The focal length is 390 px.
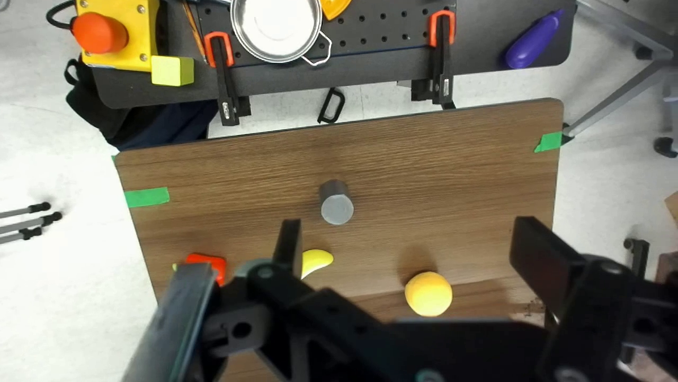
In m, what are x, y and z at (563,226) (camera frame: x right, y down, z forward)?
(0.832, 0.128, 1.454)

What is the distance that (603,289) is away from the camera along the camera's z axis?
0.10 m

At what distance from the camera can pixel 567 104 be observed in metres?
1.30

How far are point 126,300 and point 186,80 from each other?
1.22 m

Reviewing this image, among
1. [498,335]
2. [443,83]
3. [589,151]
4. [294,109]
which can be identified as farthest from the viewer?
[589,151]

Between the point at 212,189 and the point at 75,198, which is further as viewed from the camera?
the point at 75,198

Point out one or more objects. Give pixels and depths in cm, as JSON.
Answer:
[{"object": "toy", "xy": [428, 295], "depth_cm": 59.1}]

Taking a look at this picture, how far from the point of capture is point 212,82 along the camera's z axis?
0.50 metres

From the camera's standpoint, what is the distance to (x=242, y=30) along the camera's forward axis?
470 millimetres

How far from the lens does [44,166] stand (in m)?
1.21

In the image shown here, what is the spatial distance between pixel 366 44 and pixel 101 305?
4.616 feet

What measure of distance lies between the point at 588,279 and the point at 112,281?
1.57 m

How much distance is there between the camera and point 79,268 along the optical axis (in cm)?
134.1

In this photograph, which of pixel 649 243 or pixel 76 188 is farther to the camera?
pixel 649 243

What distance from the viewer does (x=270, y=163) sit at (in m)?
0.54

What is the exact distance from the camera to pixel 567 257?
4.73 inches

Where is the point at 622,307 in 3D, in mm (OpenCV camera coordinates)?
(65, 27, 89)

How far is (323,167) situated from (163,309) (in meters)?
0.46
